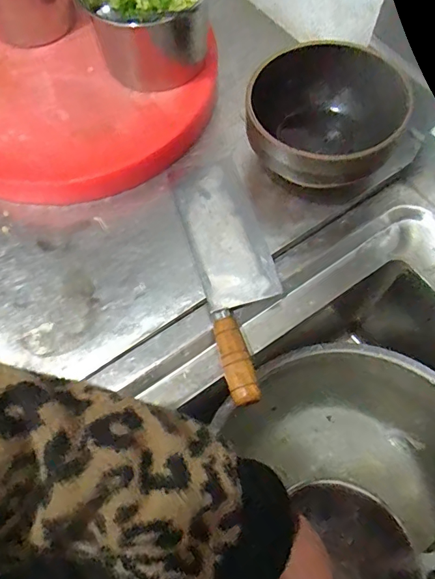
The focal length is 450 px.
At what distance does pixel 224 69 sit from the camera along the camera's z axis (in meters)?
0.635

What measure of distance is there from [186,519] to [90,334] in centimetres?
27.3

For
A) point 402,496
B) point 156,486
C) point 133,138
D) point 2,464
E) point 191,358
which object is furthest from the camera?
point 402,496

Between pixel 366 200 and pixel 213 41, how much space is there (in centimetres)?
29.9

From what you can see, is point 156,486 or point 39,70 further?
point 39,70

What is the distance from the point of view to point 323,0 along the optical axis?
59.3 centimetres

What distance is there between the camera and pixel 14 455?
0.204 metres

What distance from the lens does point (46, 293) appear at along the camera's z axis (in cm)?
51.2

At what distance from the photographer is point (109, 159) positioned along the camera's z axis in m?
0.537

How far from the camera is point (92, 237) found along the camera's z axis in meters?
0.546

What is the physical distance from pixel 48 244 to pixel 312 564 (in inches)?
16.81

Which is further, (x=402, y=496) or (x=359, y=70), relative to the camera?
(x=402, y=496)

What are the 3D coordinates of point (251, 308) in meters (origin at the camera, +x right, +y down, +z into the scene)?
(0.038, 0.021, 0.513)

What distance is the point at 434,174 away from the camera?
1.825 feet

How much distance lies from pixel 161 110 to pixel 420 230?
357 millimetres

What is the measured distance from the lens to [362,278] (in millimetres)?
529

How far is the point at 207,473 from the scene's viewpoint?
26.6 centimetres

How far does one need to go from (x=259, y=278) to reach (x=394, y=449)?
0.323m

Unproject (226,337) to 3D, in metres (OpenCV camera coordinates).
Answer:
(0.010, 0.051, 0.469)

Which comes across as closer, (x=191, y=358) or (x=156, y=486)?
(x=156, y=486)

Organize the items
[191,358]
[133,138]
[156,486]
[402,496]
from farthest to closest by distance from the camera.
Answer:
[402,496] > [133,138] > [191,358] > [156,486]

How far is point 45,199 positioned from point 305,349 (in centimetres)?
38.3

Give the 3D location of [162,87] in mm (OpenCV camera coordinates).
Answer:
(-71, -261, 579)
